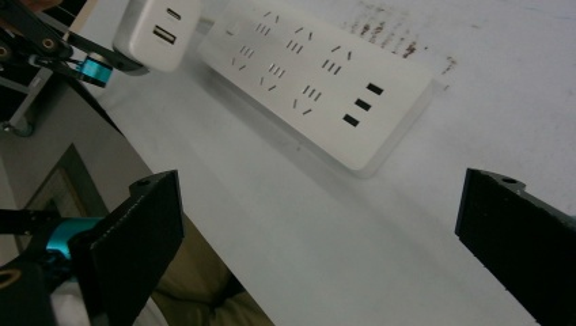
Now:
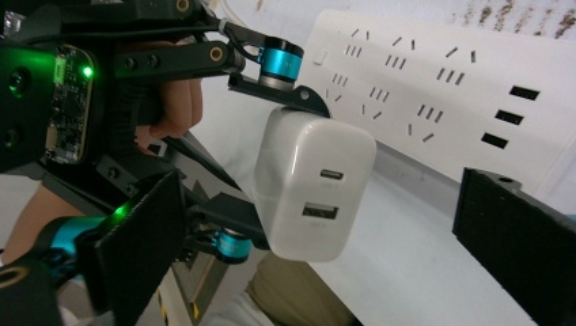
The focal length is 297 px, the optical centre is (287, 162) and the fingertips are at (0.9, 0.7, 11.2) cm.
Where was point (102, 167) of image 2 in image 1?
out of view
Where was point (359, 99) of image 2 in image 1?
[259, 72]
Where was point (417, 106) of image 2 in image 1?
[304, 86]
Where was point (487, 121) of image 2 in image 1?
[348, 105]
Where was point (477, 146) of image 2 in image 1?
[339, 123]
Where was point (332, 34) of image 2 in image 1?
[247, 10]
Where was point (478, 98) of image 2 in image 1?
[346, 87]
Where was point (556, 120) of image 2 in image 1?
[389, 111]
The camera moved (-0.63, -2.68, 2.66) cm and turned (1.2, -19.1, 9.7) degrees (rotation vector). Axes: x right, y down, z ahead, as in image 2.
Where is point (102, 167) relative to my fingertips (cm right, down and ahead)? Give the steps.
Match in image 1: out of view, so can't triangulate
Estimated depth ≈ 10.8 cm
Right of the camera = (x − centre x) × depth / focal length = (102 − 287) × 10.8 / 297 = -6.7 cm
Down from the camera = (y − centre y) × depth / focal length = (167 − 162) × 10.8 / 297 = 0.2 cm
Offset = (right, down, depth) − fingertips = (-6.7, 0.2, 10.8) − (0.9, 0.7, 11.2) = (-7.6, -0.5, -0.4) cm
Would the fingertips close on that exact spot? no
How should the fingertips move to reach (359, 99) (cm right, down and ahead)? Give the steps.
Match in image 1: (259, 72)
Lens distortion: small
With the camera's turn undone = (259, 72) rotated by (-1.2, 19.1, -9.7) degrees = (344, 75)
Parallax in y = 75 − 99 = -24 px
Pixels from centre = 75 − 162 = -87 px
Depth = (focal length × move down − pixels from centre × move ahead) / parallax = (297 × (-2.68) − (-87) × 2.66) / (-24) = (-795.96 − (-231.42)) / (-24) = -564.54 / (-24) = 23.5 cm
Right of the camera = (x − centre x) × depth / focal length = (359 − 287) × 23.5 / 297 = 5.7 cm
Down from the camera = (y − centre y) × depth / focal length = (99 − 162) × 23.5 / 297 = -5.0 cm
Offset = (right, down, depth) − fingertips = (5.7, -5.0, 23.5) − (0.9, 0.7, 11.2) = (4.8, -5.7, 12.3) cm
Would the fingertips close on that exact spot? no
